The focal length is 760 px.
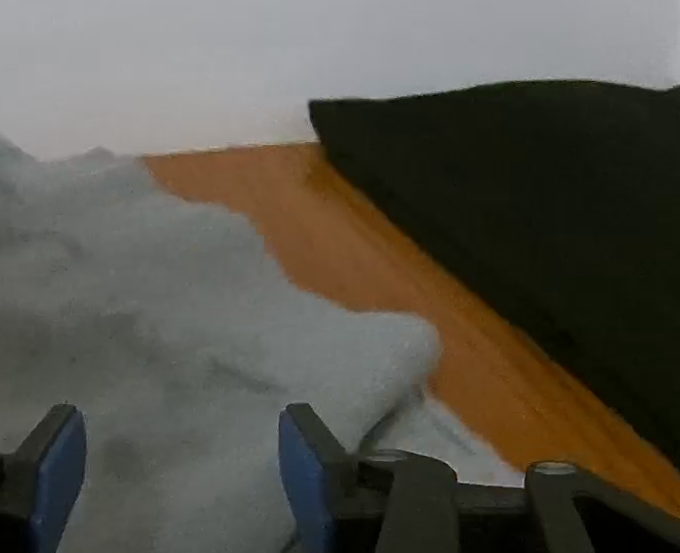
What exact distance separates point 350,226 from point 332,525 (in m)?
0.25

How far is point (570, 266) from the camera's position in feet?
0.99

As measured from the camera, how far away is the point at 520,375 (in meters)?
0.26

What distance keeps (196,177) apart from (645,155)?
0.853 feet

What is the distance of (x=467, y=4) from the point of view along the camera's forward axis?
0.46m

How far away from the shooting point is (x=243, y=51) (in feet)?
1.39

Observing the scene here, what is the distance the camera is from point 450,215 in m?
0.34

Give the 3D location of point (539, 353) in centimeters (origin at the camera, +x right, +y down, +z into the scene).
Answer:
(7.2, 2.7, 26.6)

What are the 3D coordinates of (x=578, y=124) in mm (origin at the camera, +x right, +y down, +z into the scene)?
(150, -91, 452)

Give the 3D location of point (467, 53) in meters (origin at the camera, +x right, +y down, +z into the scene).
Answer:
(0.086, -0.142, 0.477)

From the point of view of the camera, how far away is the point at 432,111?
0.43 meters

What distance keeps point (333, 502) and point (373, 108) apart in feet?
1.17

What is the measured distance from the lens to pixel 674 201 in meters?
0.37

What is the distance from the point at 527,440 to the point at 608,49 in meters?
0.39

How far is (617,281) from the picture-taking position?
295mm

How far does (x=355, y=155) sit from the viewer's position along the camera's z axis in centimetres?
39.9

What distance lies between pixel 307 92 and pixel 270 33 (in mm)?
44
